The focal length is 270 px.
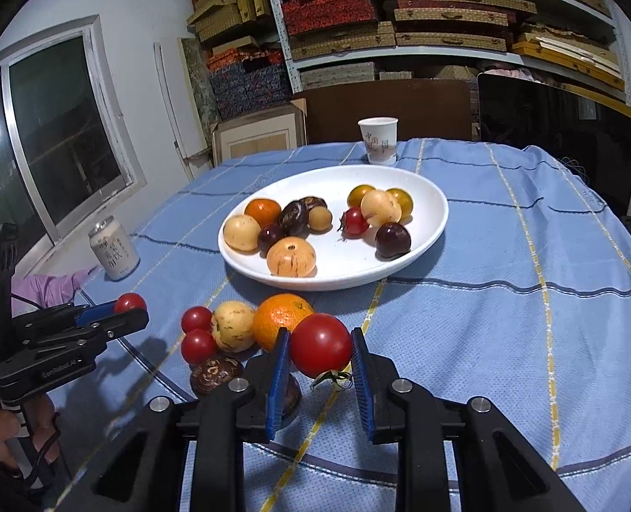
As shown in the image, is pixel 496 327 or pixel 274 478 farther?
pixel 496 327

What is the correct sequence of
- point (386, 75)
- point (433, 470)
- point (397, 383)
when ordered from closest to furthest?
point (433, 470) < point (397, 383) < point (386, 75)

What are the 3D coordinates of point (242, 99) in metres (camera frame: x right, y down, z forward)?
(-0.460, -0.993, 1.418)

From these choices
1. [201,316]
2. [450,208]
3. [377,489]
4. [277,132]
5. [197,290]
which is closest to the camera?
[377,489]

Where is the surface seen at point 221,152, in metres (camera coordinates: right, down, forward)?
(-0.587, -0.654, 1.499)

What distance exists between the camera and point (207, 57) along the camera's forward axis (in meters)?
1.299

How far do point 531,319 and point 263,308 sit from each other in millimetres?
209

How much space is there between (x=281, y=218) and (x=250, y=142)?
1320 millimetres

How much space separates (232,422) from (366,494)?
10.7 cm

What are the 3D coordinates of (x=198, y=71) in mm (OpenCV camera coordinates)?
(-764, -1211, 1284)

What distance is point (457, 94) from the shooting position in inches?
36.35

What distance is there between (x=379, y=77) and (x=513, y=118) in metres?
0.683

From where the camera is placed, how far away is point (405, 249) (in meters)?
0.226

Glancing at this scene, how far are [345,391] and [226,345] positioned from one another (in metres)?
0.092

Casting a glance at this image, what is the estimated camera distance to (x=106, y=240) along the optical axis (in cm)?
30.5

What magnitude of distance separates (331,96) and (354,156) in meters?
0.884

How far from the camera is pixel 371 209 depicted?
25.1 centimetres

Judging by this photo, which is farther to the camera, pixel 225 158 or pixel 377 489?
pixel 225 158

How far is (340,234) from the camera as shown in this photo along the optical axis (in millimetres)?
291

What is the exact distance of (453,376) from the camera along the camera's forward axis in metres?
0.143

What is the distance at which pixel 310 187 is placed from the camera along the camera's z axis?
385 mm

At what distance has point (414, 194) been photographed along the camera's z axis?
12.11 inches

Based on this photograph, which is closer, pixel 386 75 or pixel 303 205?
pixel 303 205
